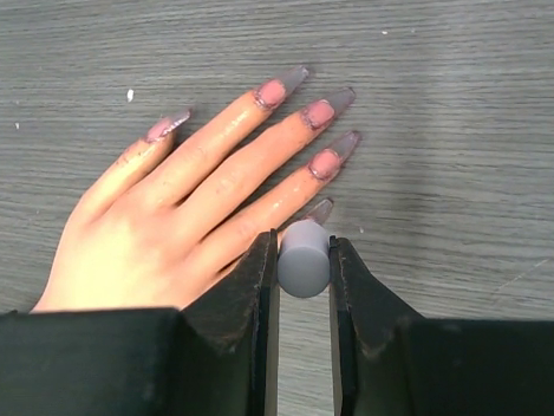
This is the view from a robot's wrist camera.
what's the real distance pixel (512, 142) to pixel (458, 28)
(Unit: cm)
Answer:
Approx. 4.8 centimetres.
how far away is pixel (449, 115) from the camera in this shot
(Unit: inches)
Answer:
Approx. 6.8 inches.
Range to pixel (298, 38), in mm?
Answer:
Approx. 195 millimetres.
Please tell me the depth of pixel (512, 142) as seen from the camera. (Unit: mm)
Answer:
Approx. 166 millimetres.
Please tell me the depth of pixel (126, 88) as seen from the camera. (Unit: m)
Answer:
Approx. 0.234 metres.
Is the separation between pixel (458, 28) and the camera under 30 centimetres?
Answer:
Yes.
